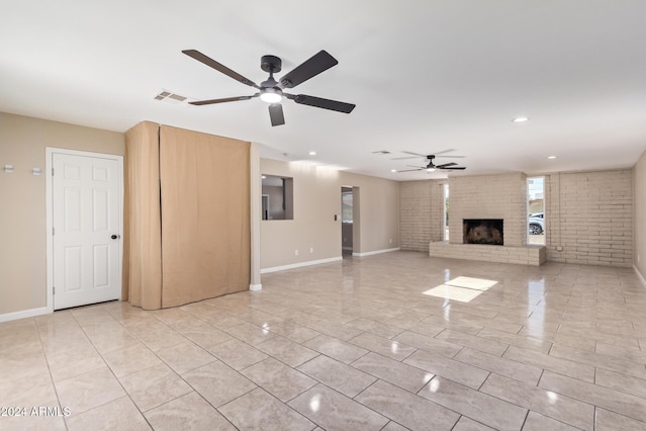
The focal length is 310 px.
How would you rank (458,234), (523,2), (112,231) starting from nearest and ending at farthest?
(523,2)
(112,231)
(458,234)

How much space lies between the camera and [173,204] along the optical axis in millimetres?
4282

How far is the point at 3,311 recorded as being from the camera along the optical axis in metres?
3.68

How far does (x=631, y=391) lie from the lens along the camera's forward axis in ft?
7.34

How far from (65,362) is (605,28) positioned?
4723 millimetres

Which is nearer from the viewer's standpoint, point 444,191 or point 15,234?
point 15,234

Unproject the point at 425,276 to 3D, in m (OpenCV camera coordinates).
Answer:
(2.05, 1.23, 6.31)

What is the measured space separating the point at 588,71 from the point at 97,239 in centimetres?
580

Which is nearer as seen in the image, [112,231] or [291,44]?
[291,44]

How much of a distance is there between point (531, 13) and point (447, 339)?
2748 mm

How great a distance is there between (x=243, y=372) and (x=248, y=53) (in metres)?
2.46

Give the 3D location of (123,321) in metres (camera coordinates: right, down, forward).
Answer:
(-2.36, 1.25, 3.73)

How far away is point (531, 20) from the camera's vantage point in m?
1.91

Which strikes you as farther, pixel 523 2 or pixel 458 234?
pixel 458 234

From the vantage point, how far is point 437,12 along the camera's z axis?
1.84 m

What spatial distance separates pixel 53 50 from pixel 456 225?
934 centimetres

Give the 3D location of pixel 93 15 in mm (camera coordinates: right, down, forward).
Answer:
(-1393, -1212, 1905)

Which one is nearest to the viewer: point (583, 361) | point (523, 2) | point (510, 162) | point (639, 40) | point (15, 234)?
point (523, 2)

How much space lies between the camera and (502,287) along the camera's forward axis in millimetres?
5347

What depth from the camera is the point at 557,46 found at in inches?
85.6

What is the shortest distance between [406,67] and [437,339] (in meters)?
2.55

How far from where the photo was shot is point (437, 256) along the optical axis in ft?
30.0

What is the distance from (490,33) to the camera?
6.73 feet
